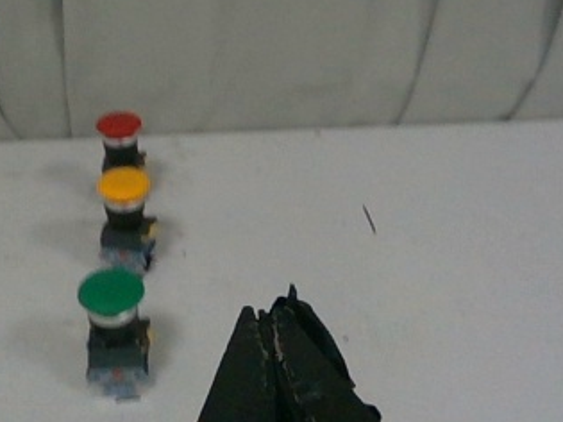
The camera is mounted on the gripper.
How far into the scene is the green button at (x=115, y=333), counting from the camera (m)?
The camera is 0.398 meters from the green button at (x=115, y=333).

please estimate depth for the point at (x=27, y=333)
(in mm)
Approximately 472 millimeters.

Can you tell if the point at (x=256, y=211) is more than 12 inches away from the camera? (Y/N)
Y

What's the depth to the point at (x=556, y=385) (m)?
Its depth is about 0.472 meters.

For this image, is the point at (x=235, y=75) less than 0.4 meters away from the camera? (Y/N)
N

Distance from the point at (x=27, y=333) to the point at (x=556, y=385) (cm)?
Estimated: 34.0 centimeters.

